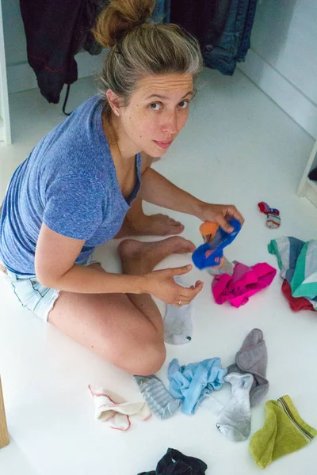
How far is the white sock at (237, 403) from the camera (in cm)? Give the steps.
Opposite edges: (236, 372), (232, 441)
Actual size ≈ 17.1 cm
Size in pixels = √((236 - 232)² + (441 - 372)²) = 69 px
Focal length ≈ 600 px
Depth = focal length × actual size / size in pixels = 600 × 17.1 / 69 = 148.7 cm
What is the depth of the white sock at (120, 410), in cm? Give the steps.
Opposite edges: (91, 396), (152, 414)
Actual size ≈ 15.1 cm
Size in pixels = √((152 - 91)² + (414 - 396)²) = 64 px
Depth = focal length × actual size / size in pixels = 600 × 15.1 / 64 = 141.6 cm
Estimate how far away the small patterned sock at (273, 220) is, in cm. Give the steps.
Opposite edges: (273, 213), (273, 229)
Actual size ≈ 5.1 cm
Size in pixels = 229 - 213 = 16 px
Depth = focal length × actual size / size in pixels = 600 × 5.1 / 16 = 191.2 cm
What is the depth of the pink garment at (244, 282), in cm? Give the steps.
Opposite edges: (215, 302), (272, 266)
Actual size ≈ 19.7 cm
Size in pixels = √((272 - 215)² + (302 - 266)²) = 67 px
Depth = focal length × actual size / size in pixels = 600 × 19.7 / 67 = 176.4 cm
